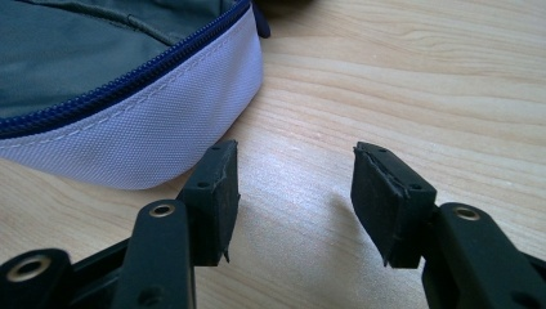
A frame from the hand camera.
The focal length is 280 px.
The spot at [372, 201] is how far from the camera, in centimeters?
8.2 cm.
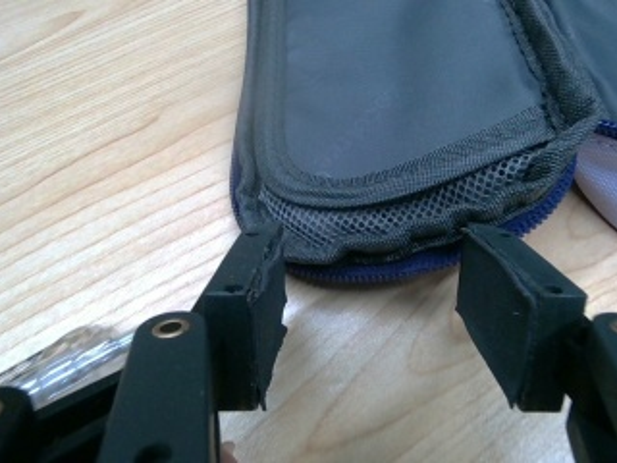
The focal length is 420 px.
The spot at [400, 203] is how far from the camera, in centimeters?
10.6 cm.
